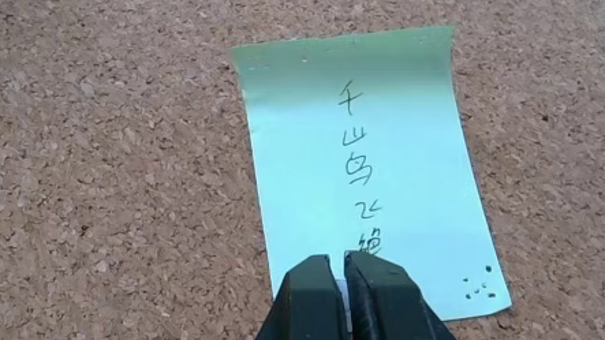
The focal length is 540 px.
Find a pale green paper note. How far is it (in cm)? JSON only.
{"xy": [359, 148], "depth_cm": 13.3}
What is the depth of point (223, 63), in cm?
14.7
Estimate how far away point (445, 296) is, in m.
0.116
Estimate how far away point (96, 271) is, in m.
0.115
